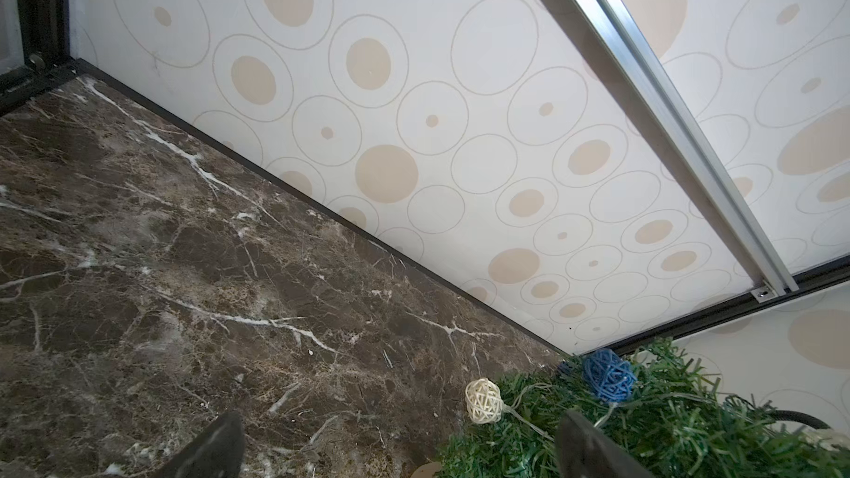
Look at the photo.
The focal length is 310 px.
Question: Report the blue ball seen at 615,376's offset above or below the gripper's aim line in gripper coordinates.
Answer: 76 millimeters down

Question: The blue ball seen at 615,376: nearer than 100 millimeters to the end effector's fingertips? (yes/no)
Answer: no

